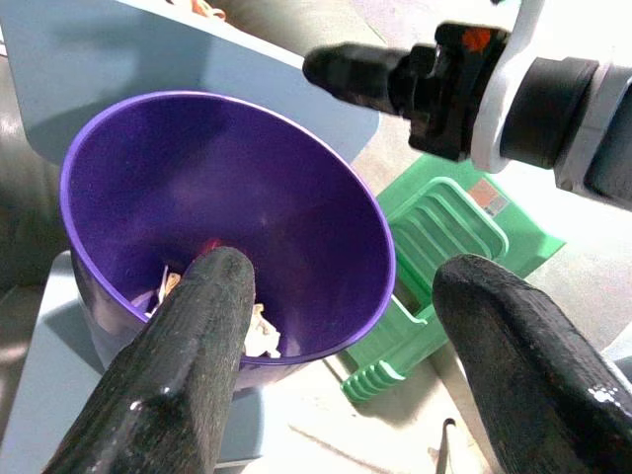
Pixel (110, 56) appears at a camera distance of 0.361 m.
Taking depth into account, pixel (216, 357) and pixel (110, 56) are 0.388 m apart.
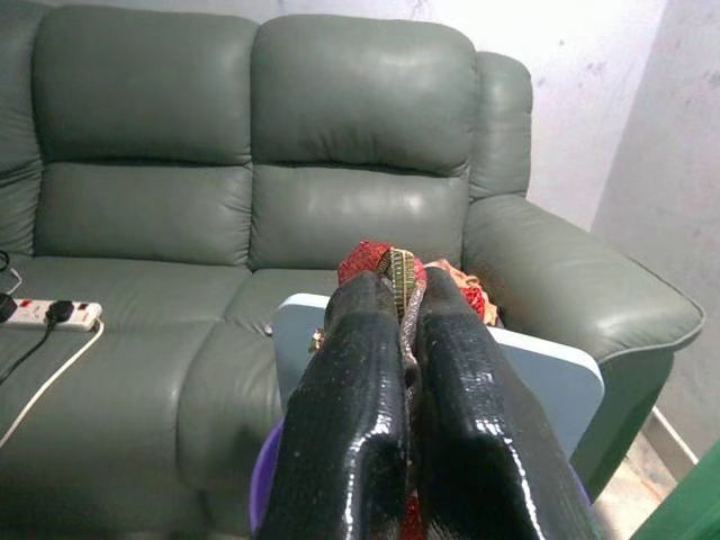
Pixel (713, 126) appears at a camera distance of 1.019 m.
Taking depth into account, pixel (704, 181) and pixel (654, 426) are 0.605 m apart.
